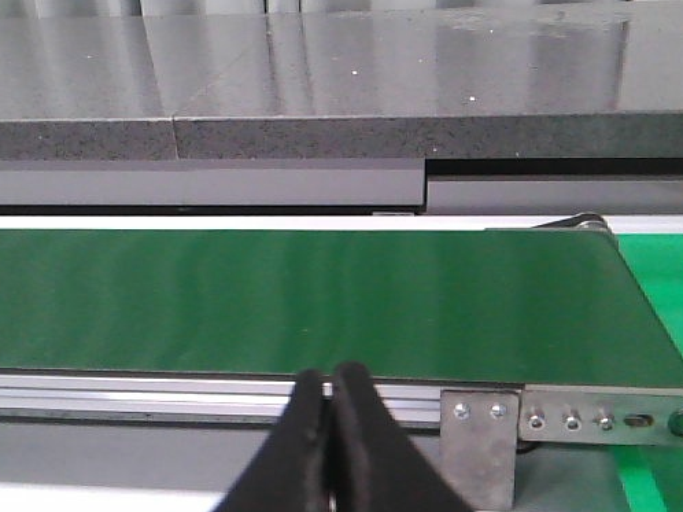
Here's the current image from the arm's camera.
Could you tell me how far apart the metal bracket near (480, 442) and pixel (302, 196) really are? Report lengths in cm. A rough figure will do. Answer in JSON.
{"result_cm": 35}

how much further is pixel (458, 277) than the metal bracket near (480, 442) from the cam
Report lengths in cm. A rough figure will do. Answer in JSON.
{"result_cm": 7}

Where along the depth axis is pixel (373, 175), counting from the camera? Report lengths in cm. A rough figure will do. Answer in JSON.
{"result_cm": 59}

From where the camera sits, does pixel (302, 196) lie nearer than pixel (424, 19)? Answer in JSON.
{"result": true}

